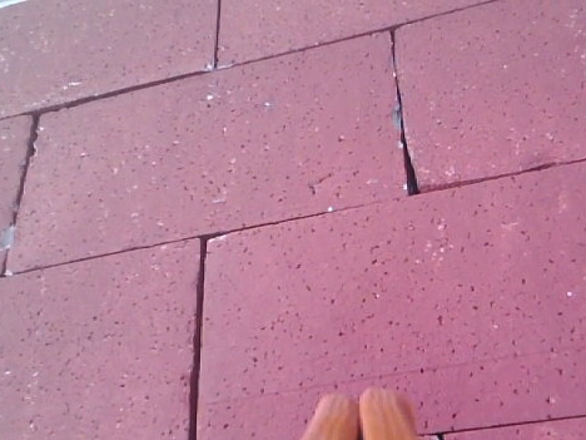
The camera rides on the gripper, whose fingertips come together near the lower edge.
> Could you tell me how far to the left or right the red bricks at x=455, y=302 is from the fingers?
0.044 metres to the right
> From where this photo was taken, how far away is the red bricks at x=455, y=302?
about 0.286 metres
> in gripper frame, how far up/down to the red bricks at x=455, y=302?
0.041 metres down
